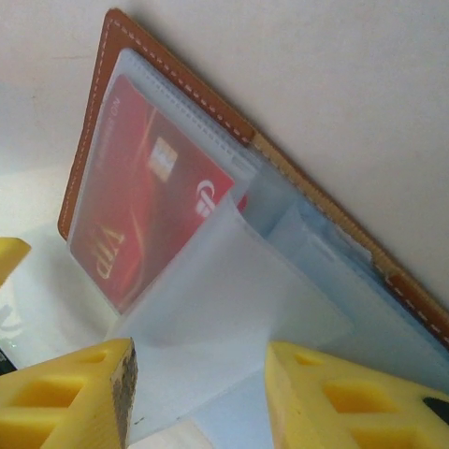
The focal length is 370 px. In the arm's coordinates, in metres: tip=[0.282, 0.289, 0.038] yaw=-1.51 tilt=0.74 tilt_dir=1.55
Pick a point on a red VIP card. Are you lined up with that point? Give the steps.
Red VIP card: pixel (152, 187)
Going straight down, the gripper lands at: (222, 338)
Error right in the picture ≈ -0.032 m
Error up in the picture ≈ 0.035 m
Picture right, in the arm's axes = (cos(yaw), sin(yaw)) = (cos(-1.51), sin(-1.51)) = (0.061, -0.998)
Picture up, in the arm's axes = (-sin(yaw), cos(yaw)) = (0.998, 0.061)
Move = error right · picture right + error up · picture up = -0.032 · (0.061, -0.998) + 0.035 · (0.998, 0.061) = (0.033, 0.034) m
New position = tip + move = (0.282, 0.289) + (0.033, 0.034) = (0.315, 0.323) m
Distance to move = √(0.033² + 0.034²) = 0.047 m
Lined up (within 0.02 m)? 0.047 ≥ 0.02, so no
